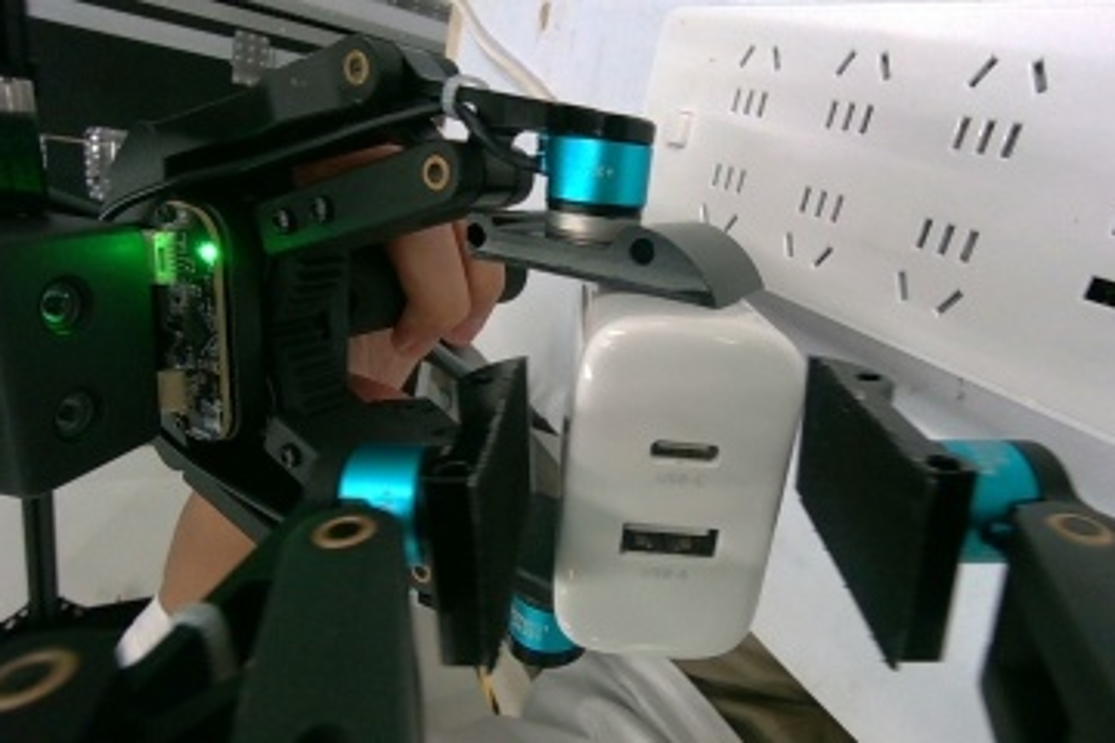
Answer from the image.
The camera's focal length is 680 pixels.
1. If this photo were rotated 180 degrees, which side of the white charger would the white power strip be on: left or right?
Left.
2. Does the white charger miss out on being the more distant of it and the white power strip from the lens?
Yes.
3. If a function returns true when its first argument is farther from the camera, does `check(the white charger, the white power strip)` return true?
No.
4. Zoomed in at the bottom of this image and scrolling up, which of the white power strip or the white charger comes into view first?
The white charger.
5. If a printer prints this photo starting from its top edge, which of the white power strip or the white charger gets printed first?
The white power strip.
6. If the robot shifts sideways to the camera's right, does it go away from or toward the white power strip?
Toward.
